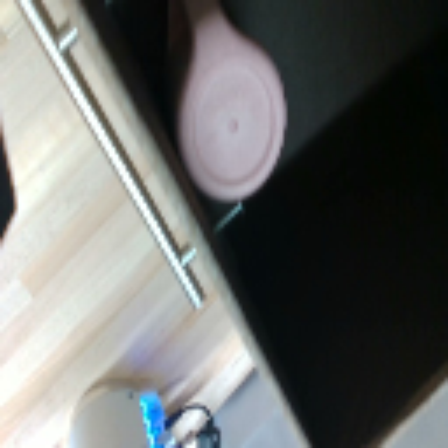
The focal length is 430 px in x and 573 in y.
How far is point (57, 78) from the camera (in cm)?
55.4
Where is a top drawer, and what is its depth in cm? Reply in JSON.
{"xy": [351, 264], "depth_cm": 36.2}
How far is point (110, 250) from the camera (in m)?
0.655
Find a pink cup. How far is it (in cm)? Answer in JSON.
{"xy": [232, 110], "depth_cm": 27.3}
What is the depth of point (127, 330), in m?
0.710
